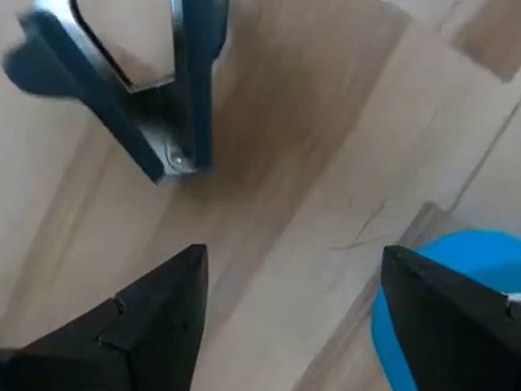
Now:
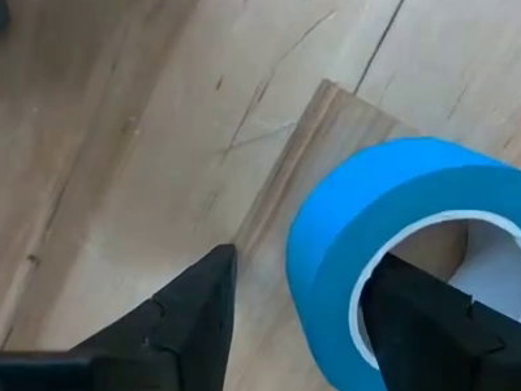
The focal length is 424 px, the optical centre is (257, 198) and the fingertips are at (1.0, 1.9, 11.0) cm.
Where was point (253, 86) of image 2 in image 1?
[376, 202]
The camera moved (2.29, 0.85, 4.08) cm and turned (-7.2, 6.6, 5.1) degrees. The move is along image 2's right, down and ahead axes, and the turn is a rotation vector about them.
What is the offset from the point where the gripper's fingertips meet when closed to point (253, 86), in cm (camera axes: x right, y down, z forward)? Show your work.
Same point in image 1: (376, 202)
Lens distortion: small
Without the rotation = (376, 202) rotated by (7.2, -6.6, -5.1) degrees = (323, 141)
Shift in x = 323 − 253 = 70 px
Pixels from centre = 323 − 257 = 66 px
Depth = (focal length × move right − pixels from centre × move ahead) / shift = (424 × 2.29 − 66 × 4.08) / 70 = (970.96 − 269.28) / 70 = 701.68 / 70 = 10.0 cm
Right of the camera = (x − centre x) × depth / focal length = (253 − 257) × 10.0 / 424 = -0.1 cm
Down from the camera = (y − centre y) × depth / focal length = (86 − 198) × 10.0 / 424 = -2.6 cm
Offset = (right, down, depth) − fingertips = (-0.1, -2.6, 10.0) − (1.0, 1.9, 11.0) = (-1.1, -4.5, -1.0) cm
Between the fingers? no
